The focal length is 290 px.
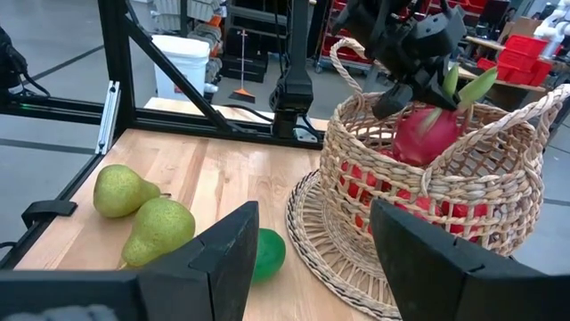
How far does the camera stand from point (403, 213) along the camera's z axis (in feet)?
0.298

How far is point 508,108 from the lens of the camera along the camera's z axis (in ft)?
9.829

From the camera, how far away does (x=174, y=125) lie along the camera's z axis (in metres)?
0.652

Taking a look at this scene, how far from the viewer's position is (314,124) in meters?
0.802

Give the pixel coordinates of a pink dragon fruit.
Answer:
(418, 134)

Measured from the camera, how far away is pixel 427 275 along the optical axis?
70 mm

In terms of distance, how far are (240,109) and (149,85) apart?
239.2cm

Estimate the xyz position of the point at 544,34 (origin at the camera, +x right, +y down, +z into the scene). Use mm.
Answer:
(2266, -1117, 2498)

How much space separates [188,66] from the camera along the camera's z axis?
216.7 centimetres

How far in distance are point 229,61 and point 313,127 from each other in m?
2.864

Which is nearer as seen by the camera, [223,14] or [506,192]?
[506,192]

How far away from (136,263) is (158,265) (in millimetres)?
355

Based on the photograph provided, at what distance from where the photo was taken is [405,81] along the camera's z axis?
0.394 meters

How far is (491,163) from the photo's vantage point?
0.500m

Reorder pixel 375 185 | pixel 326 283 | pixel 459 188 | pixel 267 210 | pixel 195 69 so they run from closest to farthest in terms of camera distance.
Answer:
pixel 459 188
pixel 375 185
pixel 326 283
pixel 267 210
pixel 195 69

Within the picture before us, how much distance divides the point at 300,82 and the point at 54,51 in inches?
144.36

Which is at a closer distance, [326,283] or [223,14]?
[326,283]

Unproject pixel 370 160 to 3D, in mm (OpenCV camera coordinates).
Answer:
(103, -2, 352)
